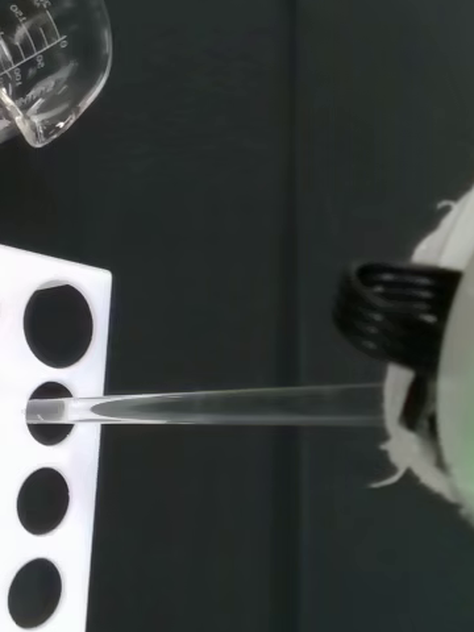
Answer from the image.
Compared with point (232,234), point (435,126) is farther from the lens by 8 in.
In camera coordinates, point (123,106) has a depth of 17 in.
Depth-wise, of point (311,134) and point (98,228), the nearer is point (98,228).
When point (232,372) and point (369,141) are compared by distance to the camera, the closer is point (232,372).
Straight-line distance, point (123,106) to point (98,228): 3 in.
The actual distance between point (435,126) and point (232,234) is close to 11 in.
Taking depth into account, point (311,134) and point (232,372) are 7 in apart.
